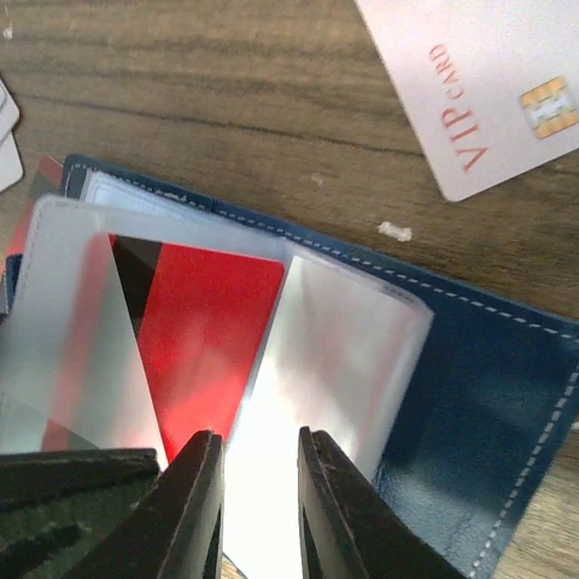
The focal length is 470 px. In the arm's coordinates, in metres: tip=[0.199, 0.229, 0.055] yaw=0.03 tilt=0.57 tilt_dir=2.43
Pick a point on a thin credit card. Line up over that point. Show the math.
Thin credit card: at (508, 85)
Where the gripper would land: (317, 408)
Offset right in the picture: about 0.043 m
Offset up in the picture: about 0.081 m
Picture right, in the arm's axes = (cos(yaw), sin(yaw)) = (cos(0.03), sin(0.03)) = (1.000, 0.030)
Picture up, in the arm's axes = (-sin(yaw), cos(yaw)) = (-0.030, 1.000)
Move = offset right * picture right + offset up * picture up = 0.043 * (1.000, 0.030) + 0.081 * (-0.030, 1.000) = (0.041, 0.082) m
Goal = tip + move = (0.199, 0.229) + (0.041, 0.082) = (0.240, 0.311) m
Distance to move = sqrt(0.041^2 + 0.082^2) = 0.092 m
Lined up already (within 0.02 m)? 0.092 >= 0.02, so no
